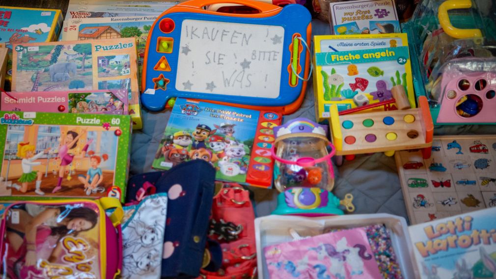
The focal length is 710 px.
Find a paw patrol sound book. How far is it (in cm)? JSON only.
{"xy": [220, 141], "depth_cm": 151.6}
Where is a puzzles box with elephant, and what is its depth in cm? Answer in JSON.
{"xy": [79, 68], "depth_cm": 159.4}
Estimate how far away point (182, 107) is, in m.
1.568
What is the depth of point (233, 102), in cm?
158.3
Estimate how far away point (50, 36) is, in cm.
166.8
